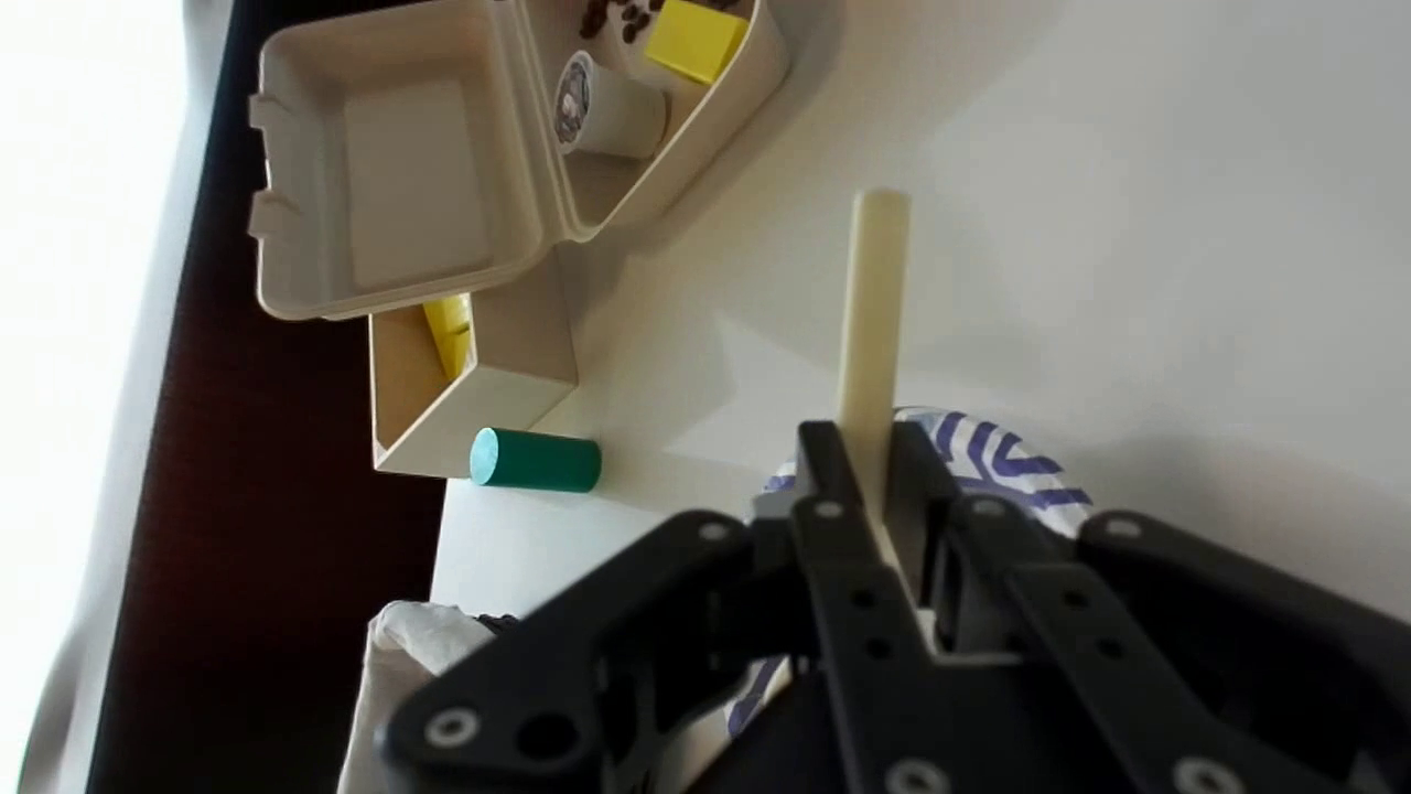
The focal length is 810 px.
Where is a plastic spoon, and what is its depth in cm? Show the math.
Pixel: (876, 297)
Edge pixels: (842, 375), (897, 377)
Apparent span = sqrt((897 - 842)**2 + (377 - 375)**2) = 55 px
True span ~ 1.1 cm
Distance from the camera = focal length * true span / apparent span = 810 * 1.1 / 55 = 16.2 cm
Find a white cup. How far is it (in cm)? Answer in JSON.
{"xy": [612, 108], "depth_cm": 40.2}
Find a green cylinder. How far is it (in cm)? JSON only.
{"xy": [539, 461], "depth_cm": 40.2}
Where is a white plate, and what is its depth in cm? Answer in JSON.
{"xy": [1008, 459], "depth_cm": 22.8}
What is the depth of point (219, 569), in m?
0.917
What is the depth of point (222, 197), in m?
0.943
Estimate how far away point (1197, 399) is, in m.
0.229
